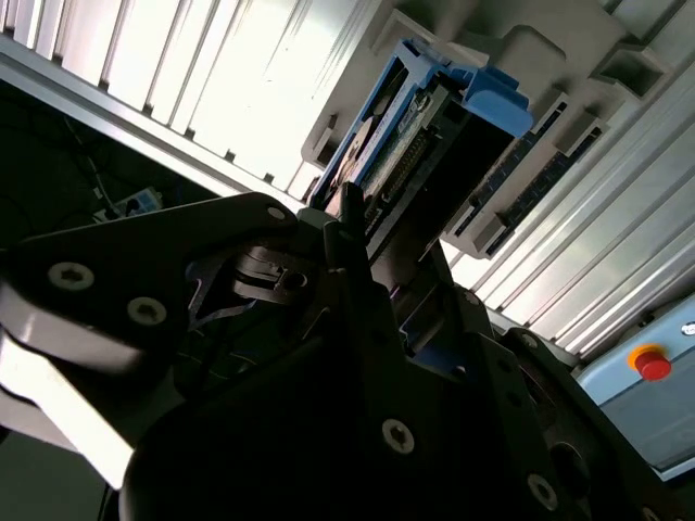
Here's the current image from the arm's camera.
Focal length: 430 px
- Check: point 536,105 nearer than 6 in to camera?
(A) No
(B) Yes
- (A)
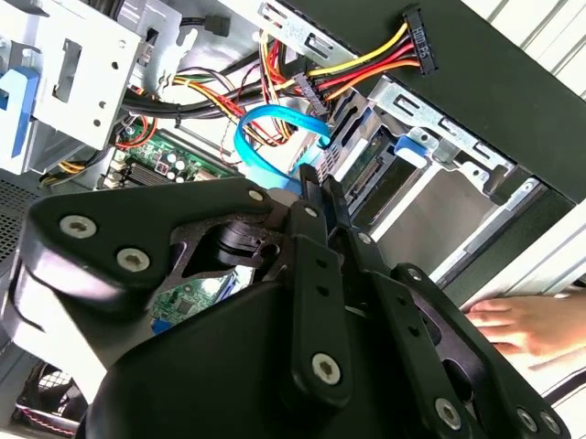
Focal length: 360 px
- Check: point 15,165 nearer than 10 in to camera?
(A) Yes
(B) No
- (A)
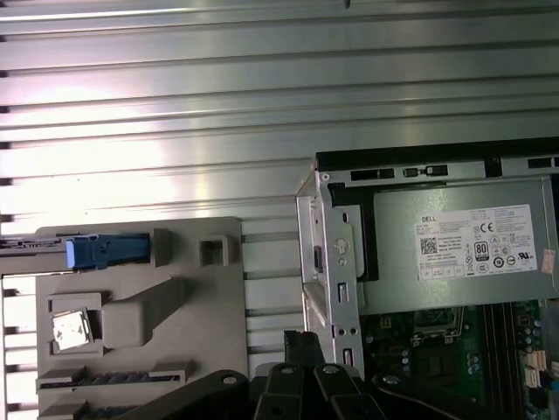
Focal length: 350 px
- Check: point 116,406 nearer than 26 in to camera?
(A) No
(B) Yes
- (B)
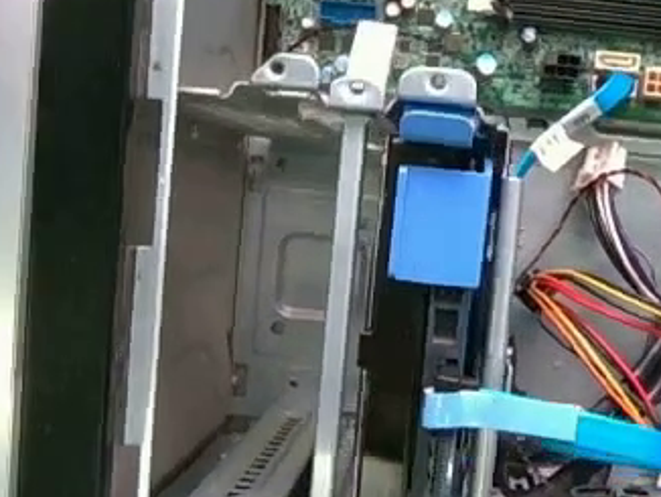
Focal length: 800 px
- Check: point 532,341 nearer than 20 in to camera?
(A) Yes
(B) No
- (A)
